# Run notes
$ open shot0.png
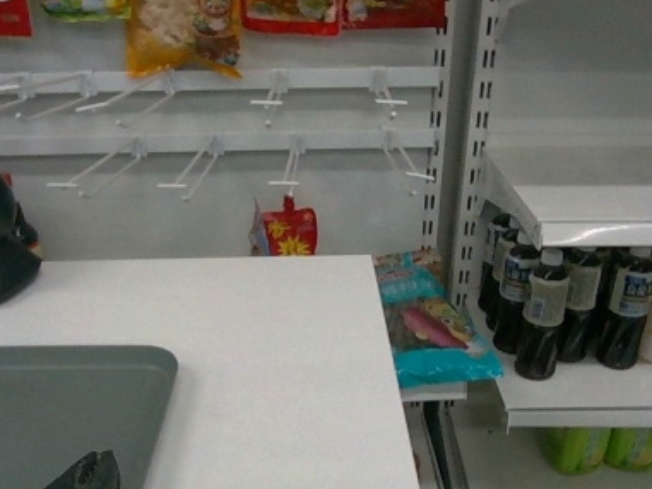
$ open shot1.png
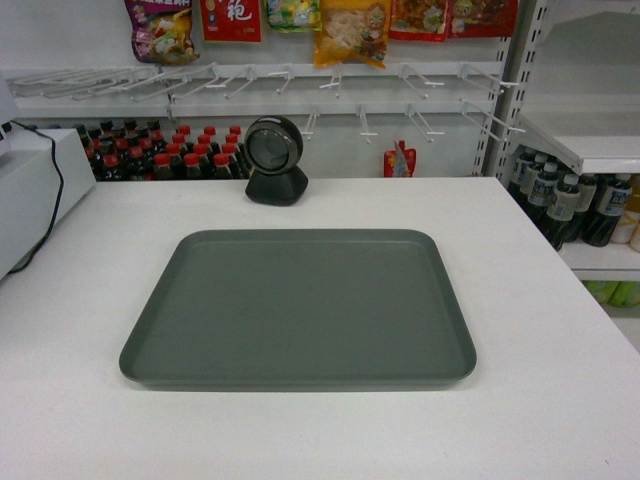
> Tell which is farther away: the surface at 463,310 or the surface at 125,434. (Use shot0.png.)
surface at 463,310
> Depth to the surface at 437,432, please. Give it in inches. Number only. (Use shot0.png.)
49.8
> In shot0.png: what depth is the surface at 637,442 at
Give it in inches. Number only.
44.3
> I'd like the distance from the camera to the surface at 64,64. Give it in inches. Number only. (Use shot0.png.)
41.9
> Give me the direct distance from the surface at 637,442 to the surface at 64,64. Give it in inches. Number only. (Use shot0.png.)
43.4
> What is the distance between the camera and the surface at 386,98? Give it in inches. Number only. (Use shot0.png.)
43.4
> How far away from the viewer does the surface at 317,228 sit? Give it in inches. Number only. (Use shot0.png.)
46.9
